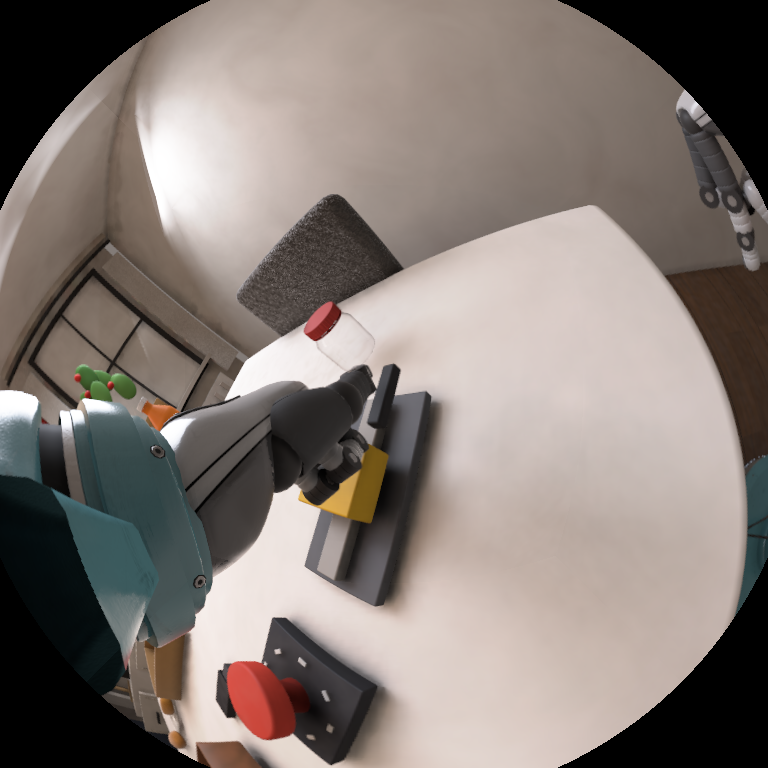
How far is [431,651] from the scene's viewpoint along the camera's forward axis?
0.109m

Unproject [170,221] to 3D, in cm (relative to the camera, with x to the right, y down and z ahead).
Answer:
(-147.9, -112.6, 105.0)

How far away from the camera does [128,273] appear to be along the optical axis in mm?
1308

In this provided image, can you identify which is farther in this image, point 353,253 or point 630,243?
point 353,253

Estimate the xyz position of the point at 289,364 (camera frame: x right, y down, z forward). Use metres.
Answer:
(-0.227, -0.047, 0.581)

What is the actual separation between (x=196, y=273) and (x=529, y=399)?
7.352 feet

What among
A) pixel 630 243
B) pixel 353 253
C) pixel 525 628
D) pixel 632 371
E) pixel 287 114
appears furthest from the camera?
pixel 287 114

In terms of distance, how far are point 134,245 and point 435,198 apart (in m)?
2.521

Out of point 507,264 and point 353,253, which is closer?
point 507,264

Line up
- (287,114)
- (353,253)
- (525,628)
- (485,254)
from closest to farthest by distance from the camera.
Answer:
(525,628)
(485,254)
(353,253)
(287,114)

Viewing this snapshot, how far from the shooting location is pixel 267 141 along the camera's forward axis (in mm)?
668

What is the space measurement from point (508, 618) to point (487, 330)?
263 millimetres

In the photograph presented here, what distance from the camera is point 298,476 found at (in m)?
0.083

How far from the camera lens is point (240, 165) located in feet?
2.521

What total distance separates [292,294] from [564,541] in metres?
0.691

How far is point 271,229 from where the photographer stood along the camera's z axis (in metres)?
1.112

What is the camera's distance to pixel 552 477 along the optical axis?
0.465 feet

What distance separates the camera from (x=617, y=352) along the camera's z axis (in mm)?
146

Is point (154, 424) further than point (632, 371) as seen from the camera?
Yes

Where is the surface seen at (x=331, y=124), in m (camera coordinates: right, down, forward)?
(-0.206, -1.020, 0.608)

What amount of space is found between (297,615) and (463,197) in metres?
1.256

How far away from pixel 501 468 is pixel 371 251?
44.7 cm

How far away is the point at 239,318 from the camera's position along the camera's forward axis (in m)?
1.896
